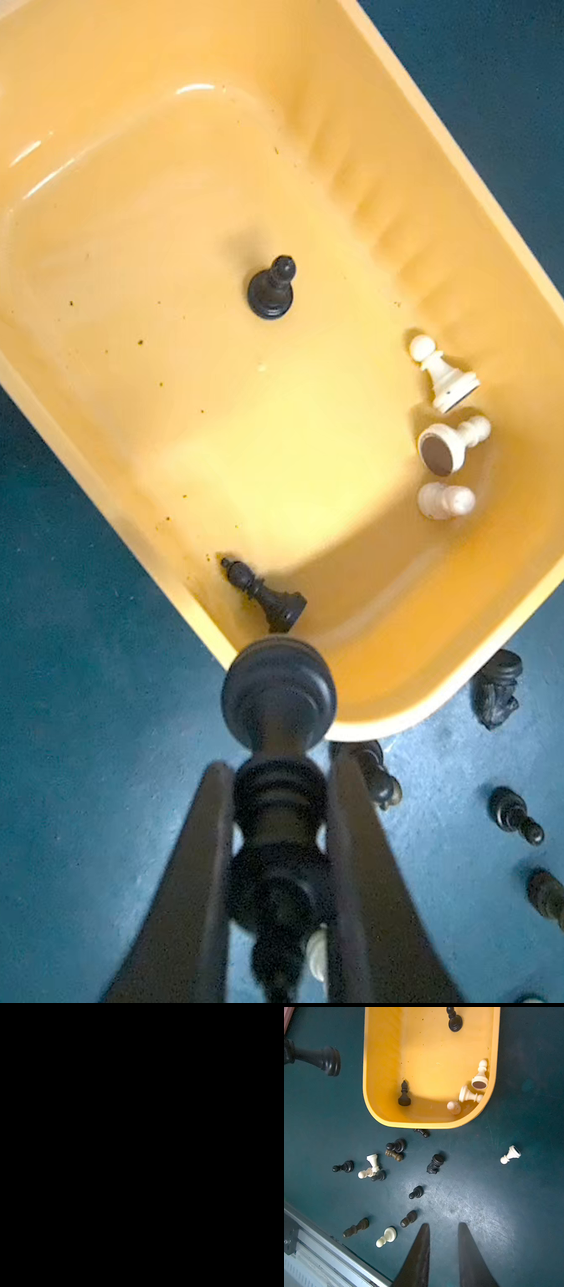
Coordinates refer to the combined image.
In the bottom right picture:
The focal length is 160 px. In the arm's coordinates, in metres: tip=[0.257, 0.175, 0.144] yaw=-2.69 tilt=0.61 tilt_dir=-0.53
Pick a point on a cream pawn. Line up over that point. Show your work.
Cream pawn: pixel (511, 1154)
Going straight down, the gripper lands at: (473, 1187)
Error right in the image ≈ 0.048 m
Error up in the image ≈ 0.044 m
Image right, in the arm's axes = (cos(yaw), sin(yaw)) = (cos(-2.69), sin(-2.69)) = (-0.900, -0.436)
Image up, in the arm's axes = (-sin(yaw), cos(yaw)) = (0.436, -0.900)
Move = error right × image right + error up × image up = 0.048 × (-0.900, -0.436) + 0.044 × (0.436, -0.900) = (-0.024, -0.061) m
Goal = tip + move = (0.257, 0.175) + (-0.024, -0.061) = (0.233, 0.114) m
Length of the move = √((-0.024)² + (-0.061)²) = 0.066 m
Lined up before the move (within 0.02 m)? 0.066 ≥ 0.02, so no
